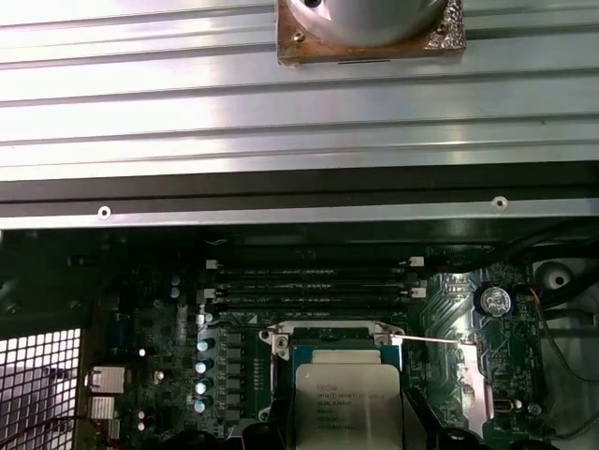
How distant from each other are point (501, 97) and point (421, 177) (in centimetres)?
23.8

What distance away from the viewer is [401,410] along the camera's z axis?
136 millimetres

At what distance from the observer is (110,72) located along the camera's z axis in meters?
0.341

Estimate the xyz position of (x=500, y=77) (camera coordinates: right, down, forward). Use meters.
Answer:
(0.167, -0.127, 0.307)

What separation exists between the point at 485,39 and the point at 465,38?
0.022 meters

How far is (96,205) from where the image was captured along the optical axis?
0.440ft

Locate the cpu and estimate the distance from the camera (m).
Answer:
[347, 409], 0.139 m

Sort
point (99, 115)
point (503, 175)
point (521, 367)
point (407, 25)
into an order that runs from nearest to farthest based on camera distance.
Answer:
point (503, 175)
point (521, 367)
point (407, 25)
point (99, 115)

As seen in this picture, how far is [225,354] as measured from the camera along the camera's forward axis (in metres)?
0.266

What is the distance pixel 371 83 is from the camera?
0.315 meters

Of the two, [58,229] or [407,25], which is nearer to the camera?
[58,229]

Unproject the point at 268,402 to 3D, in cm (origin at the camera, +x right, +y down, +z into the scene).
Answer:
(-2.3, 12.2, 25.9)

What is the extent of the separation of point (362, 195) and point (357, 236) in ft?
0.424

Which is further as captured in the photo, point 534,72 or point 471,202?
point 534,72

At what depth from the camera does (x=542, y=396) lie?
0.808 ft

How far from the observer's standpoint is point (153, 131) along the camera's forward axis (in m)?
0.327

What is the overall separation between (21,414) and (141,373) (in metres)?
0.078

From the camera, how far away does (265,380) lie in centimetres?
26.2
